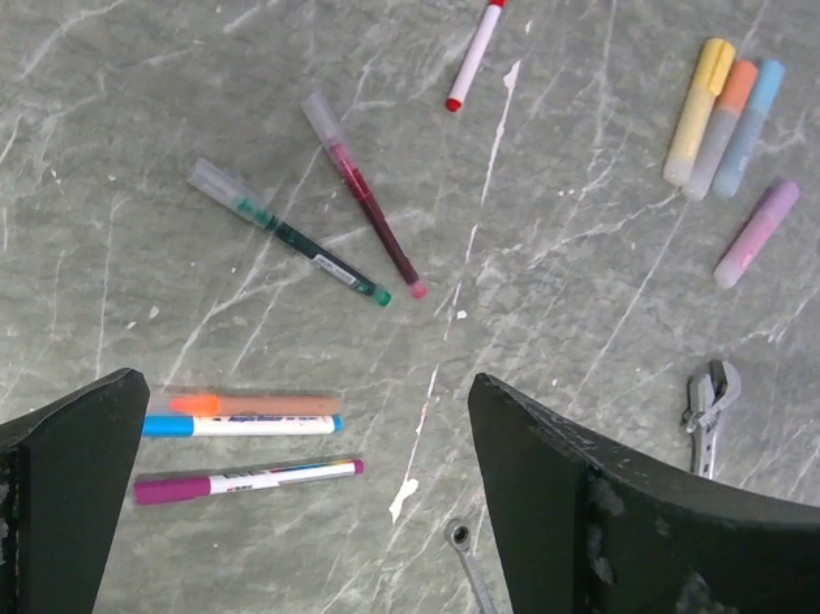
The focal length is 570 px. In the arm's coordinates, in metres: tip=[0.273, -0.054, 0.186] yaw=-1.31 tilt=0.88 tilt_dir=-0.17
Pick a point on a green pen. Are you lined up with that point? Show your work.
Green pen: at (292, 235)
Spot straight below the gripper: (171, 315)
Offset right in the picture ≈ 0.067 m
Offset up in the picture ≈ 0.044 m
Picture right, in the arm's axes = (cos(yaw), sin(yaw)) = (cos(-1.31), sin(-1.31)) = (0.258, -0.966)
Picture up, in the arm's axes = (-sin(yaw), cos(yaw)) = (0.966, 0.258)
Move = offset right * picture right + offset up * picture up = 0.067 * (0.258, -0.966) + 0.044 * (0.966, 0.258) = (0.060, -0.053) m
Target = tip + move = (0.273, -0.054) + (0.060, -0.053) = (0.333, -0.107) m
Distance to move = sqrt(0.060^2 + (-0.053)^2) = 0.080 m
Lined up (within 0.02 m)? 0.080 >= 0.02, so no
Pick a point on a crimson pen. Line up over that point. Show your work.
Crimson pen: at (364, 196)
Spot straight below the gripper: (171, 315)
Offset right in the picture ≈ 0.111 m
Offset up in the picture ≈ 0.069 m
Picture right, in the arm's axes = (cos(yaw), sin(yaw)) = (cos(-1.31), sin(-1.31)) = (0.258, -0.966)
Picture up, in the arm's axes = (-sin(yaw), cos(yaw)) = (0.966, 0.258)
Move = offset right * picture right + offset up * picture up = 0.111 * (0.258, -0.966) + 0.069 * (0.966, 0.258) = (0.095, -0.089) m
Target = tip + move = (0.273, -0.054) + (0.095, -0.089) = (0.368, -0.143) m
Distance to move = sqrt(0.095^2 + (-0.089)^2) = 0.130 m
Lined up before moving (within 0.02 m)? 0.130 >= 0.02, so no
